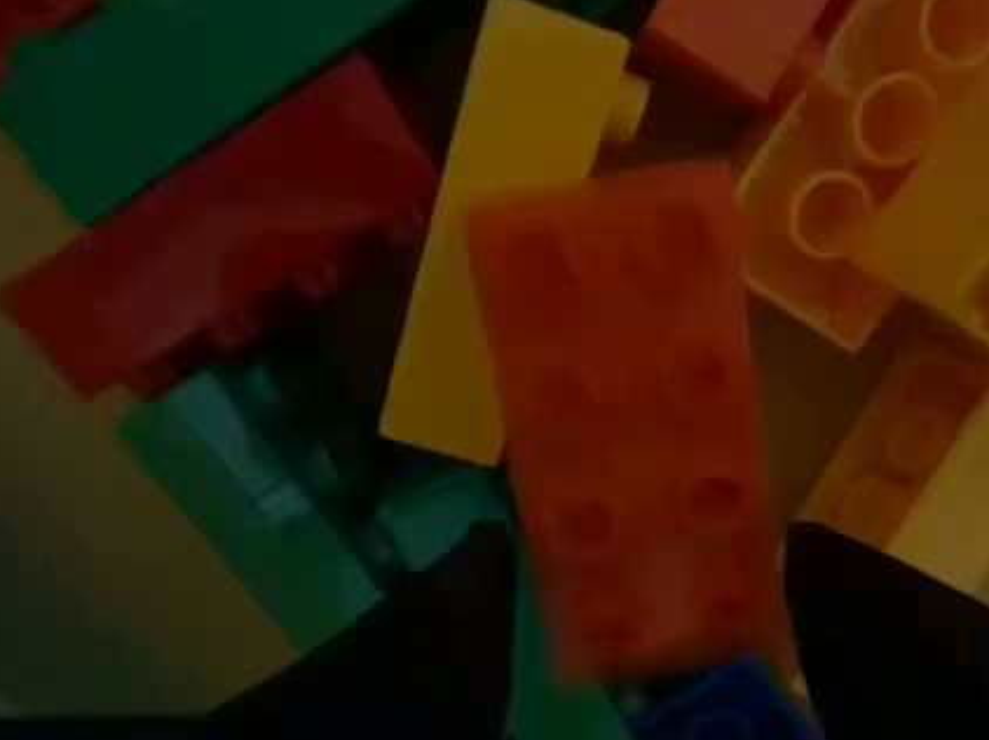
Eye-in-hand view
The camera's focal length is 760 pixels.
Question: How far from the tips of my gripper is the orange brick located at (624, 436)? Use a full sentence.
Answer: The orange brick located at (624, 436) is located 2.3 cm from the end effector's fingertips.

